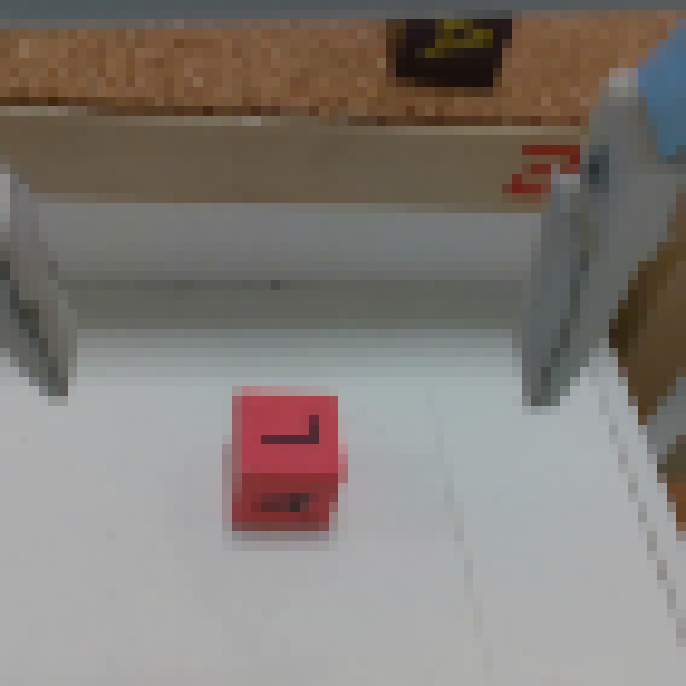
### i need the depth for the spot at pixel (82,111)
Approximately 12.4 in

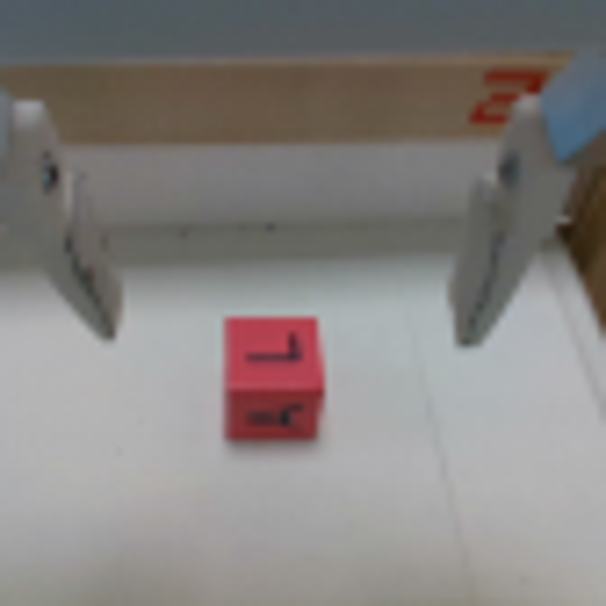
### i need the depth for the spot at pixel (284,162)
Approximately 13.1 in

